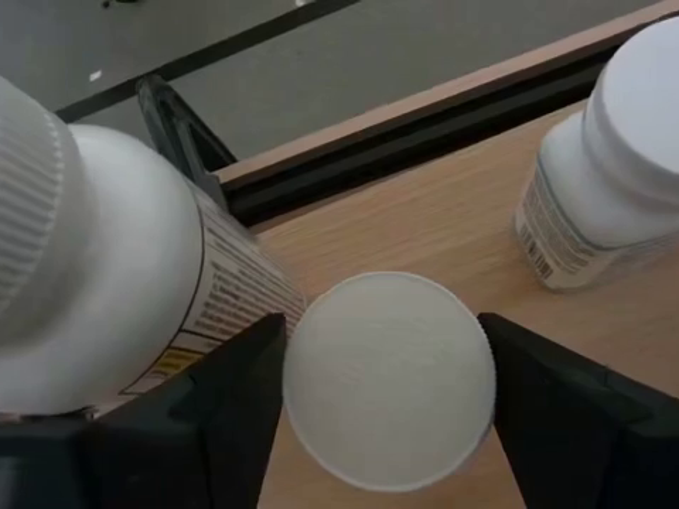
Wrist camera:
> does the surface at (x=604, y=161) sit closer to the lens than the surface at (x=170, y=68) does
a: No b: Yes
b: Yes
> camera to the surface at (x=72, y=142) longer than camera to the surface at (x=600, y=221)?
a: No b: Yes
a: No
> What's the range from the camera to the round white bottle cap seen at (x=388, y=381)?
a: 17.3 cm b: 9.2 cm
b: 9.2 cm
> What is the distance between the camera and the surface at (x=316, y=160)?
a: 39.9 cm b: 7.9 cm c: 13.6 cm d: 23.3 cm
d: 23.3 cm
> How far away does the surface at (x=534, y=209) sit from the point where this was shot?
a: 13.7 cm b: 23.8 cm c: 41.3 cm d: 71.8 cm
a: 13.7 cm
